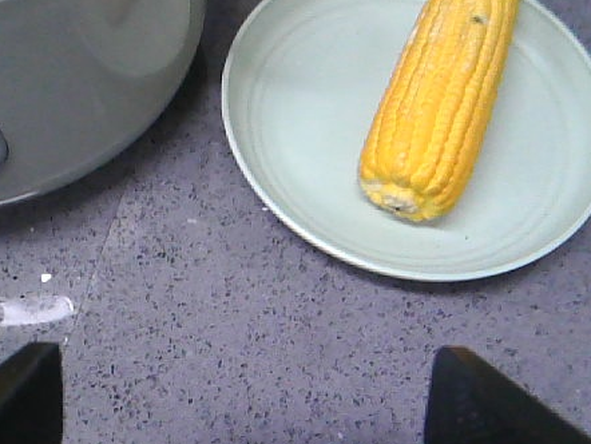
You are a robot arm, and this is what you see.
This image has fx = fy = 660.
How far from the green plate at (292, 76) is point (250, 214)? Reply in plain English.
=> Somewhere around 0.084 meters.
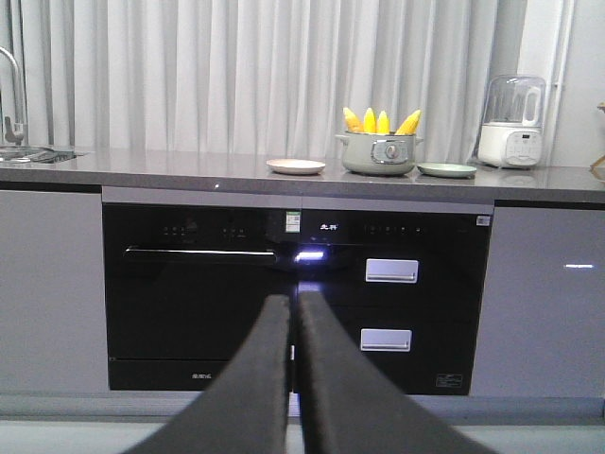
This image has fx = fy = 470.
How far from the bright-yellow husked corn cobs at (382, 122) is the shallow pale-green plate at (446, 171)? Reply in plain English.
=> Somewhere around 0.280 meters.
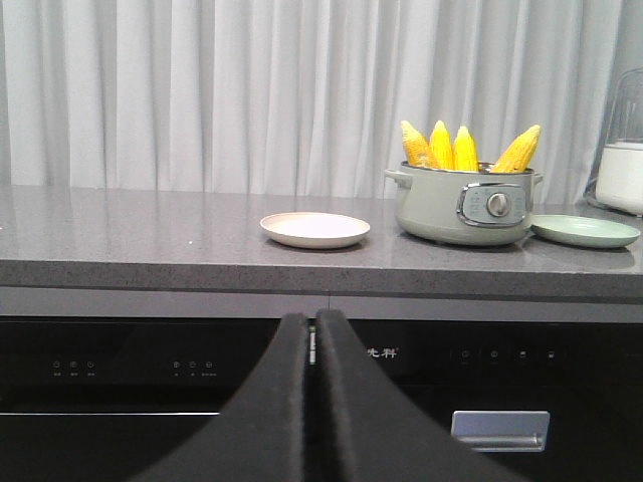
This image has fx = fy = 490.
How far from the pale curtain at (202, 90) is point (494, 47)? Reply in plain English.
=> Somewhere around 0.763 meters.
